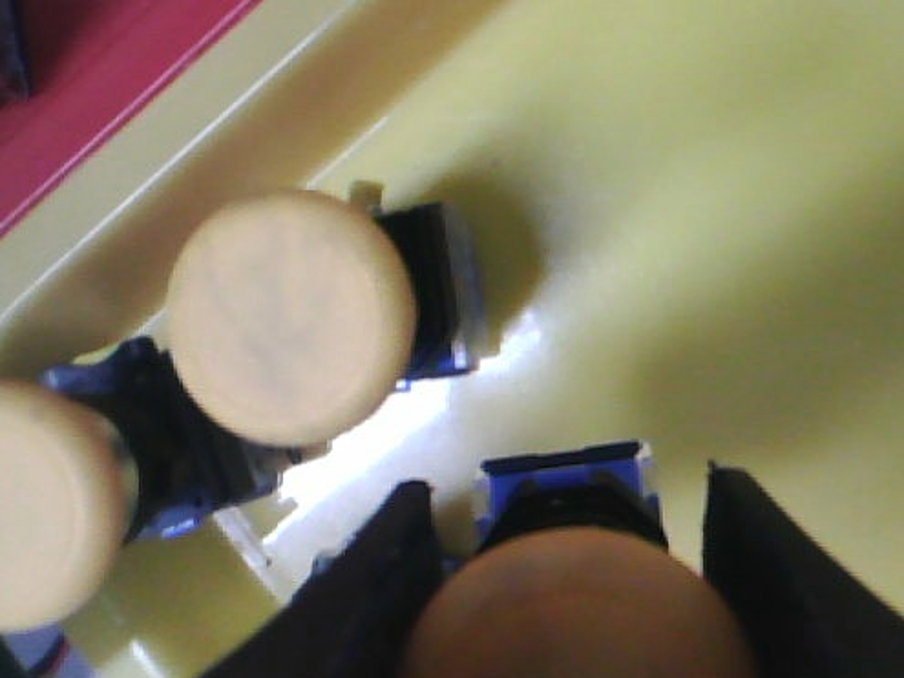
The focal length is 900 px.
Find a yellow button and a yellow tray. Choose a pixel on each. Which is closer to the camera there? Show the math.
Yellow button: pixel (291, 302), depth ≈ 13.8 cm
Yellow tray: pixel (791, 156), depth ≈ 20.5 cm
Compare the depths: 13.8 < 20.5
Answer: yellow button
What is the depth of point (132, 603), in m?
0.20
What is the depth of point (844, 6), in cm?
20.3
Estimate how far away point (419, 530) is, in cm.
9.9
